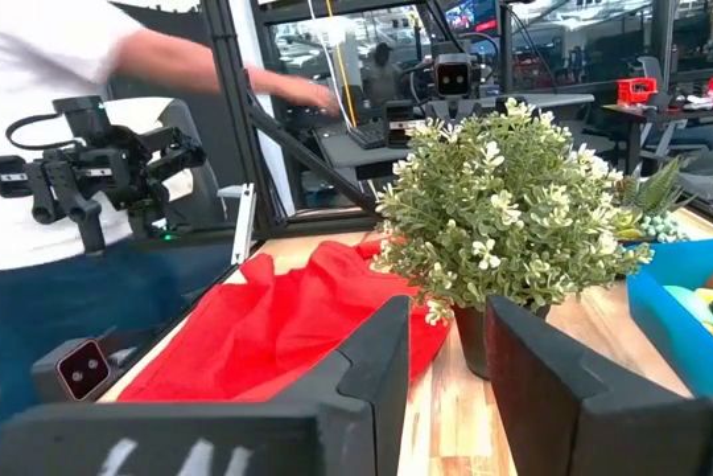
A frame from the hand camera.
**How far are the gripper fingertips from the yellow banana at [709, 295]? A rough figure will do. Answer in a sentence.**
The yellow banana at [709, 295] sits 0.37 meters from the gripper's fingertips.

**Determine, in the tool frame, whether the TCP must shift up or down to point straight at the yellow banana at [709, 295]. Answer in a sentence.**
For pointing at the yellow banana at [709, 295], the required vertical shift in the end effector's frame is down.

